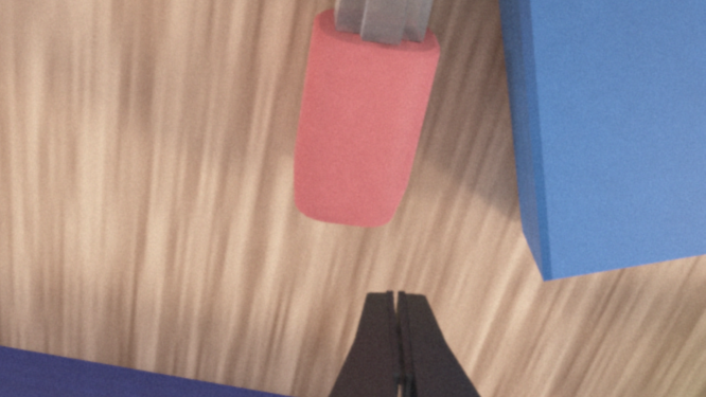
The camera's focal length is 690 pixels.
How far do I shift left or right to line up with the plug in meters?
0.005 to the left

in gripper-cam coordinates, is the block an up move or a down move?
up

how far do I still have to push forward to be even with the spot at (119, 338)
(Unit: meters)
0.013

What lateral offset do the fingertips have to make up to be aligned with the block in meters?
0.025 to the right

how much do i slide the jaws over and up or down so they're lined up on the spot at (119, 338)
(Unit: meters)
0.049 to the left and 0.022 down

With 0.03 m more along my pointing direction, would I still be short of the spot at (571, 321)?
no

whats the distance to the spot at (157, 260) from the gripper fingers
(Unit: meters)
0.043

